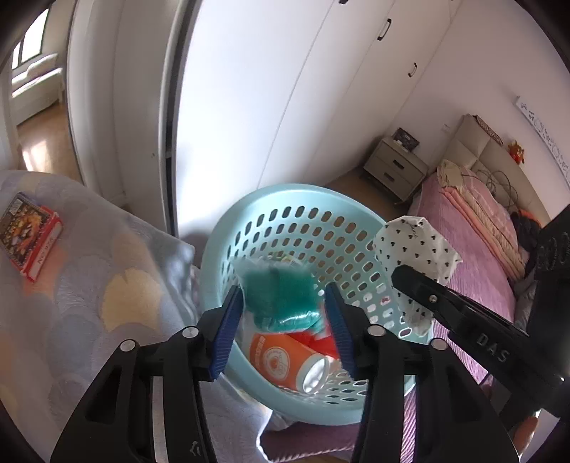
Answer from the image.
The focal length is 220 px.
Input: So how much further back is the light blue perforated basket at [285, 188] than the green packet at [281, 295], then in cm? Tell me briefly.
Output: About 13.5 centimeters.
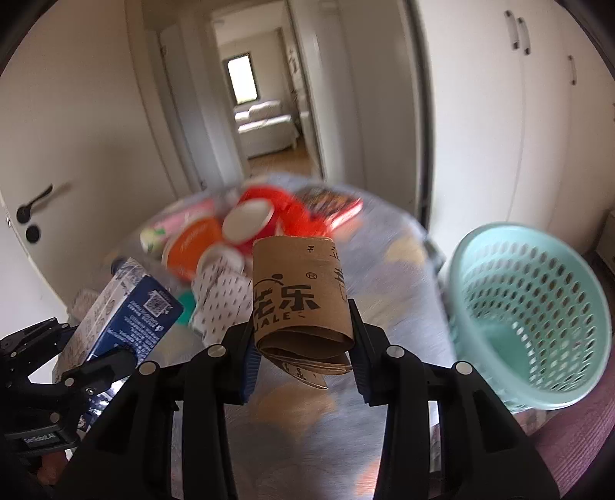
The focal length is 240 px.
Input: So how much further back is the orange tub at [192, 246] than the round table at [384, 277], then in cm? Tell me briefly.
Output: About 4.5 centimeters.
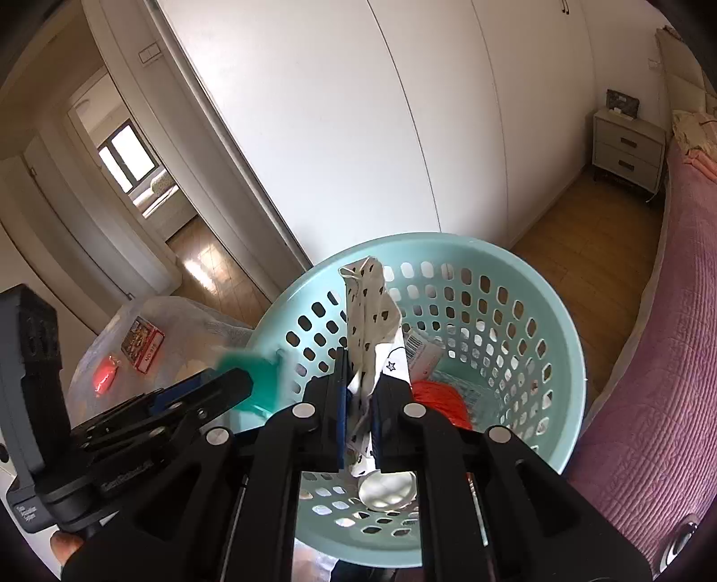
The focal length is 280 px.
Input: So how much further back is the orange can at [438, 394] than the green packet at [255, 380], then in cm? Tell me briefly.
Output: About 9.8 centimeters.
